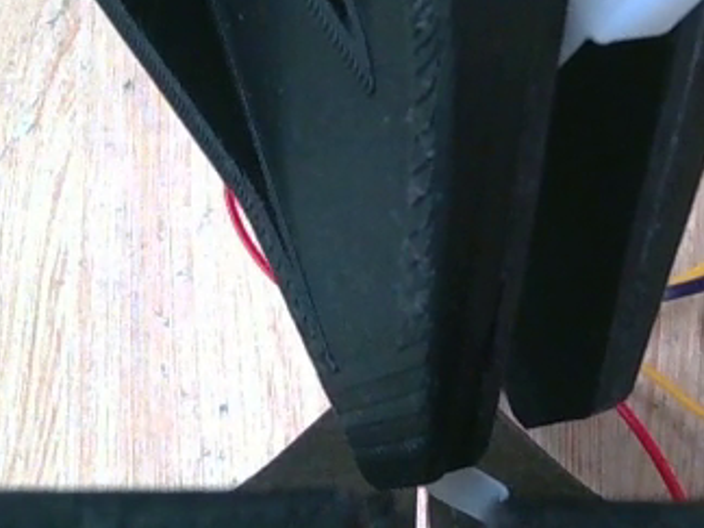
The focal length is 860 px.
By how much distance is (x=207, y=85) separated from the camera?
3.11 inches

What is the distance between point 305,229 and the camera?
0.247 ft

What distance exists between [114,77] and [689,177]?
181 millimetres

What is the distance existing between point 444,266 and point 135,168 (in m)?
0.17

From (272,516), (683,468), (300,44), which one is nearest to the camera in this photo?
(272,516)

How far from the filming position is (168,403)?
20.1 cm

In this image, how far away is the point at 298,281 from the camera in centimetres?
7.9

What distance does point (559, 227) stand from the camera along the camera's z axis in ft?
0.24

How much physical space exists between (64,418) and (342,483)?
0.15 metres

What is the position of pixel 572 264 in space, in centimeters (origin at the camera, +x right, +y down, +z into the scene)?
(2.0, 0.0, 7.4)

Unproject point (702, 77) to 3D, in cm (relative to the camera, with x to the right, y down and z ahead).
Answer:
(2.7, -1.4, 6.3)

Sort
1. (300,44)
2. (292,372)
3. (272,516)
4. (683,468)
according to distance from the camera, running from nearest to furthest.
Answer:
1. (272,516)
2. (300,44)
3. (683,468)
4. (292,372)

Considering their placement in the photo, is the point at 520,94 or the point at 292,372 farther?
the point at 292,372

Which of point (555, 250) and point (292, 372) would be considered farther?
point (292, 372)

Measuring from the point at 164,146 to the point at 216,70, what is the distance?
0.13 meters

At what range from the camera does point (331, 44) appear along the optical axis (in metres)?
0.06

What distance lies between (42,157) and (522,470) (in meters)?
0.18

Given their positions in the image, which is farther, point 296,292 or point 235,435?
point 235,435

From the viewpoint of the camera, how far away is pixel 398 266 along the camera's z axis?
0.207ft

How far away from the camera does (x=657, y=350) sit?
142 millimetres

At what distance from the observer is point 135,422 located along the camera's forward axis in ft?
0.67

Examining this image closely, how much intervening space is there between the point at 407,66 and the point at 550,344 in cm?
3.6

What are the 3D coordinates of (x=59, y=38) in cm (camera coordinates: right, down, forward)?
(-7.7, -6.0, 23.4)
